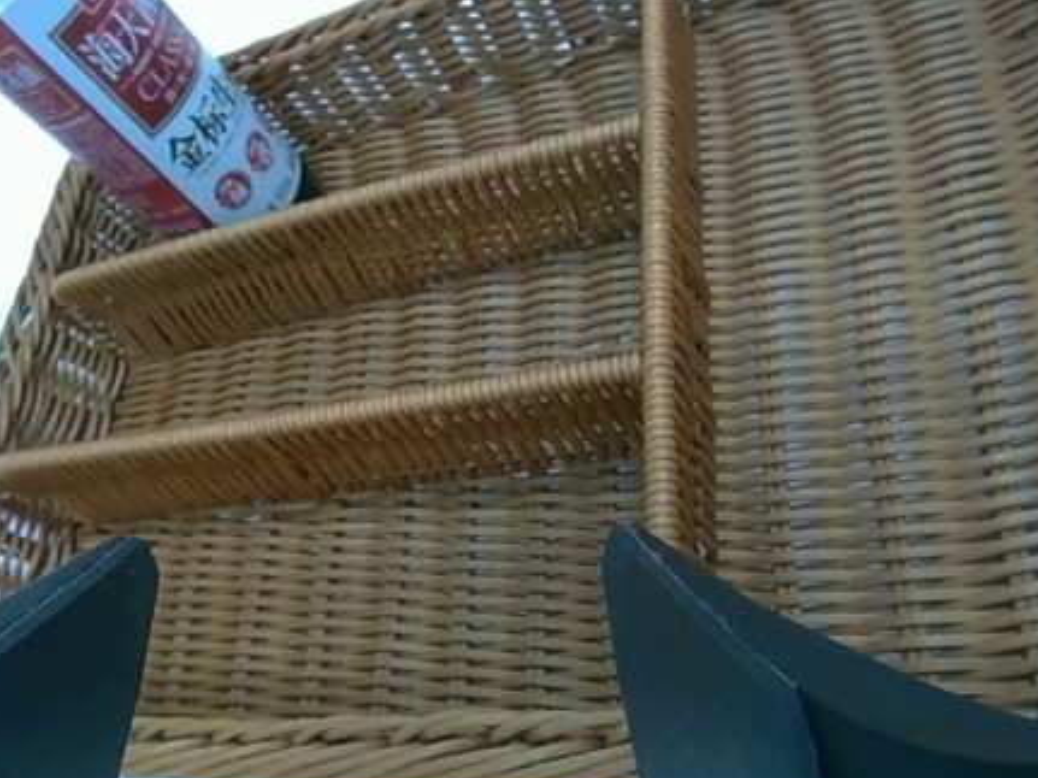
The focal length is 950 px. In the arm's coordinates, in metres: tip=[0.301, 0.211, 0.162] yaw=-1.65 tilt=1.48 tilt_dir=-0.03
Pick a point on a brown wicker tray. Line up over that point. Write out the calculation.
Brown wicker tray: at (885, 203)
Going straight down, the gripper lands at: (567, 697)
Offset right in the picture ≈ 0.100 m
Offset up in the picture ≈ 0.146 m
Picture right, in the arm's axes = (cos(yaw), sin(yaw)) = (cos(-1.65), sin(-1.65)) = (-0.079, -0.997)
Picture up, in the arm's axes = (-sin(yaw), cos(yaw)) = (0.997, -0.079)
Move = offset right * picture right + offset up * picture up = 0.100 * (-0.079, -0.997) + 0.146 * (0.997, -0.079) = (0.138, -0.111) m
New position = tip + move = (0.301, 0.211) + (0.138, -0.111) = (0.439, 0.100) m
Length of the move = sqrt(0.138^2 + (-0.111)^2) = 0.177 m
Lined up before the move (within 0.02 m)? 0.177 >= 0.02, so no
